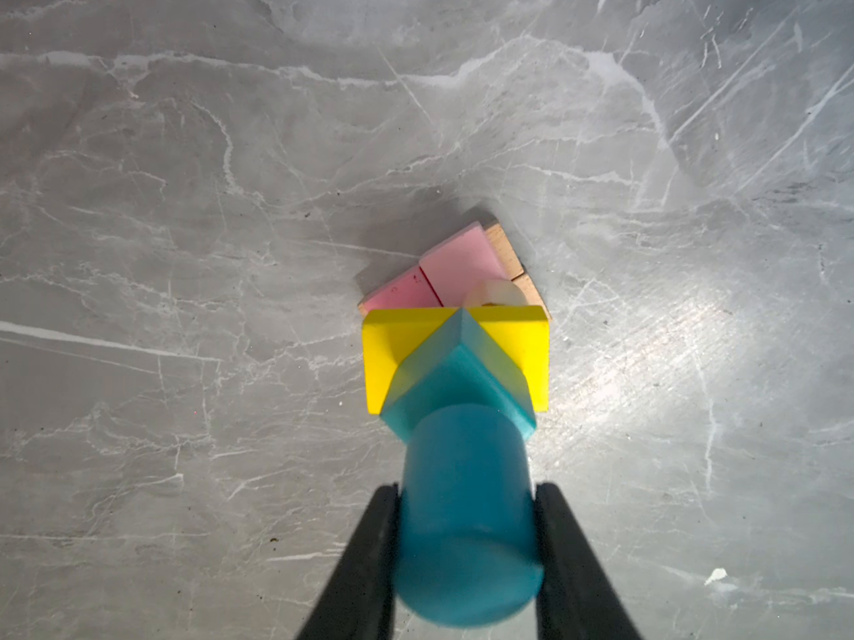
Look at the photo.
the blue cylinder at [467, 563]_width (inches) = 1
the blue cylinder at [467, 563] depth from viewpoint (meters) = 0.08
